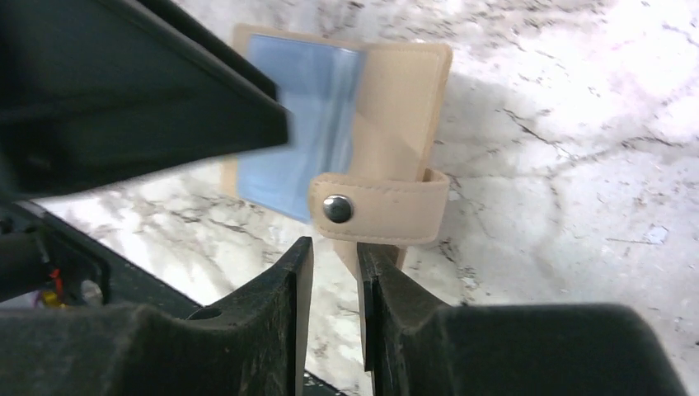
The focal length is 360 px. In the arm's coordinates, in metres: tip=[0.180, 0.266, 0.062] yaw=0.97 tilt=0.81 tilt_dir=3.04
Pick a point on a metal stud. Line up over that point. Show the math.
Metal stud: at (338, 210)
Spot straight below the gripper: (382, 217)
Error right in the image ~ 0.006 m (measured in the arm's xy plane; from this camera angle, the point appears left of the landing spot)
Error up in the image ~ 0.016 m
Image right, in the arm's axes = (cos(yaw), sin(yaw)) = (cos(0.97), sin(0.97)) = (0.565, 0.825)
Image up, in the arm's axes = (-sin(yaw), cos(yaw)) = (-0.825, 0.565)
Move = error right * image right + error up * image up = 0.006 * (0.565, 0.825) + 0.016 * (-0.825, 0.565) = (-0.010, 0.014) m
Target = tip + move = (0.180, 0.266) + (-0.010, 0.014) = (0.170, 0.280) m
Length of the move = sqrt((-0.010)**2 + 0.014**2) = 0.017 m
Lined up to begin with (within 0.02 m)? 0.017 < 0.02, so yes
